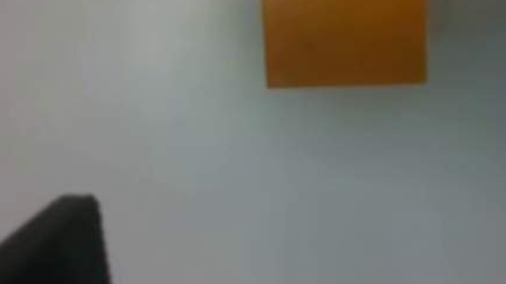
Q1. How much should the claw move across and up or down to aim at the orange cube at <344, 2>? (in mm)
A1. Right: 3 mm, up: 20 mm

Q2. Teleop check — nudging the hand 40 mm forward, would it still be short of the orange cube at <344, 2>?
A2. Yes

